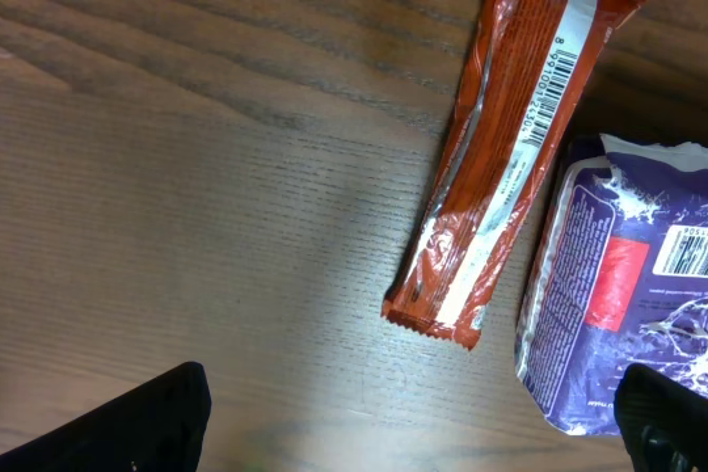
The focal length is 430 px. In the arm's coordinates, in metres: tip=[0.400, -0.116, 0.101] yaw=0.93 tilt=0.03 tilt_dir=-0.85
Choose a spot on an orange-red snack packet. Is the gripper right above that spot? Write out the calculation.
Orange-red snack packet: pixel (543, 37)
Where the gripper would land: (411, 193)
Error right in the picture ≈ 0.041 m
Error up in the picture ≈ 0.067 m
Picture right, in the arm's axes = (cos(yaw), sin(yaw)) = (cos(0.93), sin(0.93)) = (0.598, 0.802)
Picture up, in the arm's axes = (-sin(yaw), cos(yaw)) = (-0.802, 0.598)
Move = error right · picture right + error up · picture up = 0.041 · (0.598, 0.802) + 0.067 · (-0.802, 0.598) = (-0.029, 0.073) m
New position = tip + move = (0.400, -0.116) + (-0.029, 0.073) = (0.371, -0.043) m
Distance to move = √((-0.029)² + 0.073²) = 0.079 m
Lined up (within 0.02 m)? 0.079 ≥ 0.02, so no
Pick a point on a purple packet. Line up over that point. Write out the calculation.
Purple packet: pixel (677, 287)
Where the gripper would land: (411, 193)
Error right in the picture ≈ 0.092 m
Error up in the picture ≈ -0.010 m
Picture right, in the arm's axes = (cos(yaw), sin(yaw)) = (cos(0.93), sin(0.93)) = (0.598, 0.802)
Picture up, in the arm's axes = (-sin(yaw), cos(yaw)) = (-0.802, 0.598)
Move = error right · picture right + error up · picture up = 0.092 · (0.598, 0.802) + (-0.010) · (-0.802, 0.598) = (0.063, 0.068) m
New position = tip + move = (0.400, -0.116) + (0.063, 0.068) = (0.463, -0.048) m
Distance to move = √(0.063² + 0.068²) = 0.093 m
Lined up before the move (within 0.02 m)? 0.093 ≥ 0.02, so no
